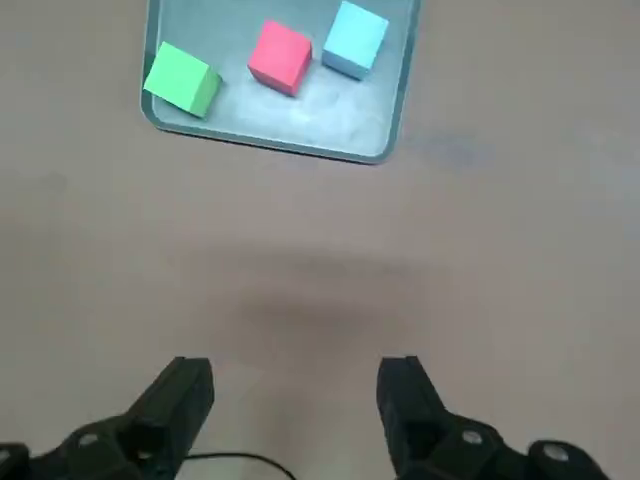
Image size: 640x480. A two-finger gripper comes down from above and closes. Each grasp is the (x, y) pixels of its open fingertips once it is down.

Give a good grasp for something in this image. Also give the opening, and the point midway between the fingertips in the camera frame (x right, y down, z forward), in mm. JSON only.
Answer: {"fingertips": [[176, 111], [196, 55]], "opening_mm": 74, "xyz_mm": [-174, -204, 489]}

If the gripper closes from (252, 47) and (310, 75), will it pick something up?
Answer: Yes

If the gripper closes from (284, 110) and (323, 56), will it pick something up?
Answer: No

